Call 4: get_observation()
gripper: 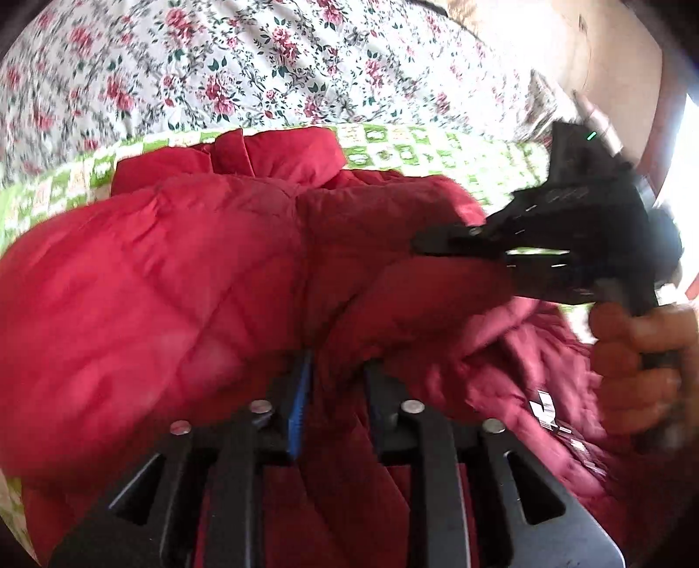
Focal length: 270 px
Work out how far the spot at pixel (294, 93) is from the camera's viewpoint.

roughly 12.2 in

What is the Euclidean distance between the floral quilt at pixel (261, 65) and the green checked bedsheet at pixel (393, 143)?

roughly 8.9 in

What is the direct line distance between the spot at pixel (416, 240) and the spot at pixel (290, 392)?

roughly 4.3 in

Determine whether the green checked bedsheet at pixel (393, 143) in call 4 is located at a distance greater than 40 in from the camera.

no

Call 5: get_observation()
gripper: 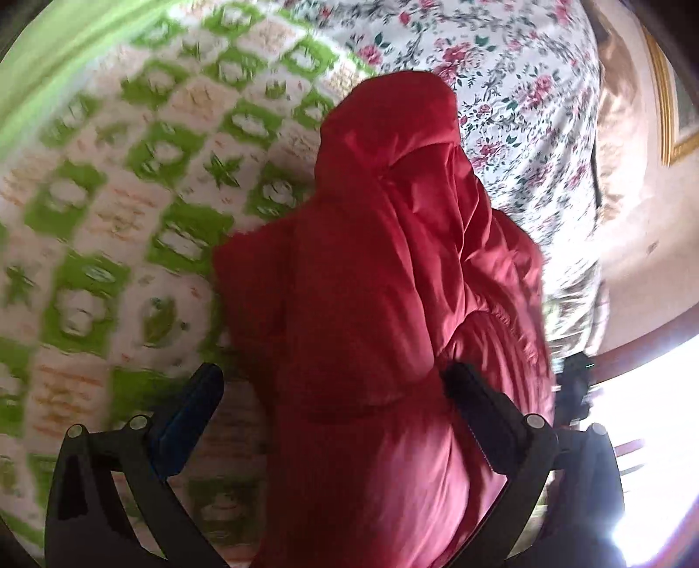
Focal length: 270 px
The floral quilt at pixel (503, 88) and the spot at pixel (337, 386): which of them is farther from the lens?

the floral quilt at pixel (503, 88)

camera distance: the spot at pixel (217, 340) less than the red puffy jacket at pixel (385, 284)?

no

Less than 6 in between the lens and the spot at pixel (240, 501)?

yes

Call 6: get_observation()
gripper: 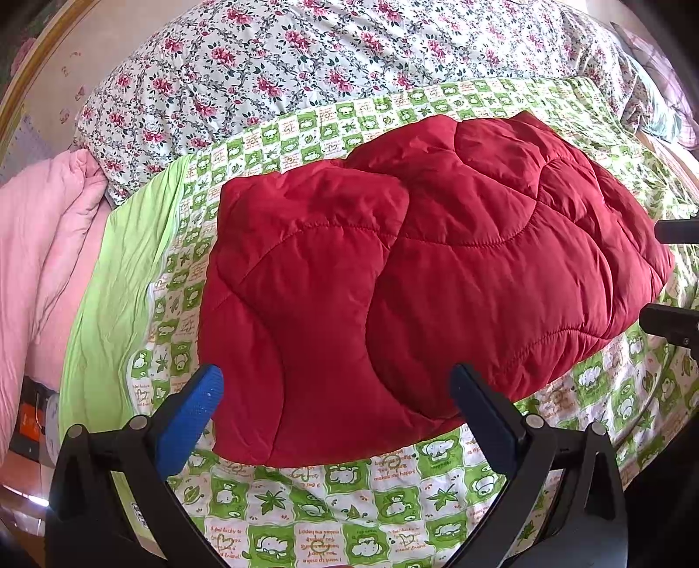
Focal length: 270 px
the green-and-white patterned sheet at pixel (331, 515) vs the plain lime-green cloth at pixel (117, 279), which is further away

the plain lime-green cloth

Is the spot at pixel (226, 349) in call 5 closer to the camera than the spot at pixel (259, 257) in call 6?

yes

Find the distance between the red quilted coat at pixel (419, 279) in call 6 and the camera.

roughly 6.5 in

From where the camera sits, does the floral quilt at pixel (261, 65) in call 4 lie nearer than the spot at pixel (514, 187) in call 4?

yes

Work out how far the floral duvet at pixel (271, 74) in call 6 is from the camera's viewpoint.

roughly 15.7 in

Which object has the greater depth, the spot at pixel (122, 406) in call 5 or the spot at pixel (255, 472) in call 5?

the spot at pixel (255, 472) in call 5

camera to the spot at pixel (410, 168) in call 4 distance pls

roughly 13.9 in

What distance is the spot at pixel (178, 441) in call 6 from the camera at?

roughly 2.4 in

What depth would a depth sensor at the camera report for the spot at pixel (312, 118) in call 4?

roughly 13.9 in

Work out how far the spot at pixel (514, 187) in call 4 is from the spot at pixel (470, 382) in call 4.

roughly 18.3 in

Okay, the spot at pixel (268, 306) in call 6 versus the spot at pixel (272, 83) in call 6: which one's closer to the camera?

the spot at pixel (268, 306) in call 6

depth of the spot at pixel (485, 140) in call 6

roughly 8.7 in

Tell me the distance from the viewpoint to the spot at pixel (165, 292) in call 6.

roughly 14.4 in

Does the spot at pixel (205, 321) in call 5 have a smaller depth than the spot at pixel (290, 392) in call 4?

no

